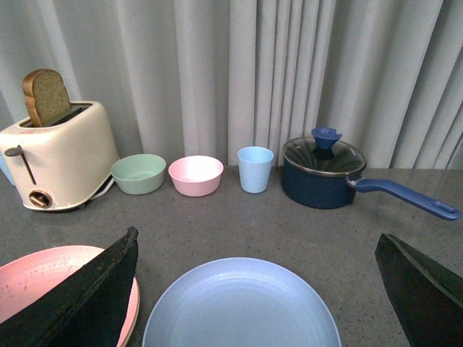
Query: For a student exercise: find the displacement, in the gripper frame, from the fingertips to the pink plate near (36, 275). Answer in a sentence.
Result: Using the gripper's own axes, the move from the fingertips to the pink plate near (36, 275) is 28.6 cm left, 25.4 cm down and 20.4 cm forward.
Query: With 40 cm more along my pointing direction, would I still be short of the blue plate near (242, 307)?
Result: no
